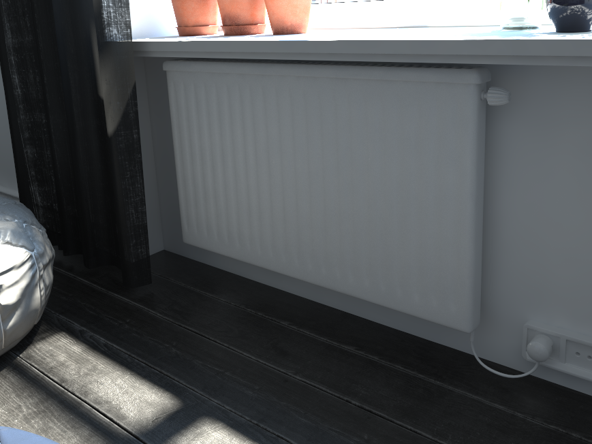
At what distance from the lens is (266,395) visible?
1.40m

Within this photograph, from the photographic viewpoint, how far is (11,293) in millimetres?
1510

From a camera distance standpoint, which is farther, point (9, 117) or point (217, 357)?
point (9, 117)

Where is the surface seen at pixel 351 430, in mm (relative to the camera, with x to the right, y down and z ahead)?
(114, 423, 1282)

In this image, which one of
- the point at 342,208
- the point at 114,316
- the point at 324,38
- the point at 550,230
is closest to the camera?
the point at 550,230

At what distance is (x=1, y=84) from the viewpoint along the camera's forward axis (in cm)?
246

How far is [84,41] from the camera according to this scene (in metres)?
1.78

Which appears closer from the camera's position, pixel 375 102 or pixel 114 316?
pixel 375 102

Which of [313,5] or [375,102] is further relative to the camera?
[313,5]

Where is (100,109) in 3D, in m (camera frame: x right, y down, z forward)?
(-0.61, -0.35, 1.83)

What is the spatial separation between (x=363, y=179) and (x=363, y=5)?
670 mm

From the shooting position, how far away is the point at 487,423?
128 centimetres

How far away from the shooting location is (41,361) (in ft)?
5.17

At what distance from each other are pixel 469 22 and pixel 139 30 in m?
1.07

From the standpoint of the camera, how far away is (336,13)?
6.14ft

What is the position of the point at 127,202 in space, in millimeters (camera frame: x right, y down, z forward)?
(-507, -59, 1811)

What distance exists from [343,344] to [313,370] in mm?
130

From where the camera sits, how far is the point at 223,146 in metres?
1.73

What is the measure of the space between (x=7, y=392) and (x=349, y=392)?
80cm

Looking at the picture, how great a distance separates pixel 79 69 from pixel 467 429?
1.45 m

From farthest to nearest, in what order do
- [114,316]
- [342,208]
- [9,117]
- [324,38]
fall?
1. [9,117]
2. [114,316]
3. [342,208]
4. [324,38]

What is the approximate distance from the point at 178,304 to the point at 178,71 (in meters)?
0.70

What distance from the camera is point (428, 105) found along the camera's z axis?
1273 mm
